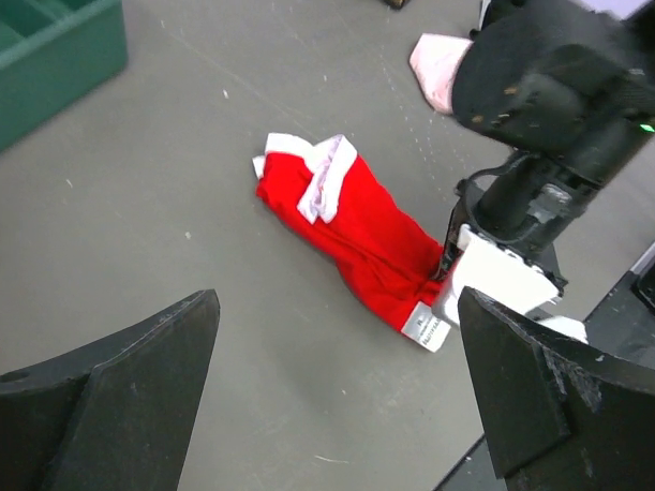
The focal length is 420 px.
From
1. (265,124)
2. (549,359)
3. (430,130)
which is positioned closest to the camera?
(549,359)

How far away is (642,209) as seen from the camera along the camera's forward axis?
51.1 cm

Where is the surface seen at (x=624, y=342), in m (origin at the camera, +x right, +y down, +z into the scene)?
(0.306, 0.100, 0.422)

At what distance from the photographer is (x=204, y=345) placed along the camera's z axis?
134mm

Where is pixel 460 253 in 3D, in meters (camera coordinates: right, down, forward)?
(0.084, 0.005, 0.264)

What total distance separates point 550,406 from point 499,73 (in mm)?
171

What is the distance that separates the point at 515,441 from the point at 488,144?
0.446 m

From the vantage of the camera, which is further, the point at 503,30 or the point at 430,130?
the point at 430,130

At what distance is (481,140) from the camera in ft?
1.602

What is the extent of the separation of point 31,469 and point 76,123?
1.265 feet

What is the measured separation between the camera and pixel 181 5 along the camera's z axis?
458 millimetres

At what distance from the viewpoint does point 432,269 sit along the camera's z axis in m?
0.391

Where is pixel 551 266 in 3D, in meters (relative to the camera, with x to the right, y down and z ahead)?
(0.147, 0.014, 0.271)

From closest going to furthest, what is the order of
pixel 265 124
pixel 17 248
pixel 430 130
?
pixel 17 248 → pixel 265 124 → pixel 430 130

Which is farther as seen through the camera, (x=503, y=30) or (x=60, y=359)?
(x=503, y=30)

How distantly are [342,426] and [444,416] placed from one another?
0.090m

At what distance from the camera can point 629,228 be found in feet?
1.615

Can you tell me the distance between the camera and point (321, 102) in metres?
0.451

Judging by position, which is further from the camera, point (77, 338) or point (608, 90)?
point (77, 338)

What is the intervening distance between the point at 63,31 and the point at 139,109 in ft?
0.292

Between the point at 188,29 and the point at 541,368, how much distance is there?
0.483 m

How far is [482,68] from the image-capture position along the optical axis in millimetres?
213

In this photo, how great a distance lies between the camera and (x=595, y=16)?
0.196m
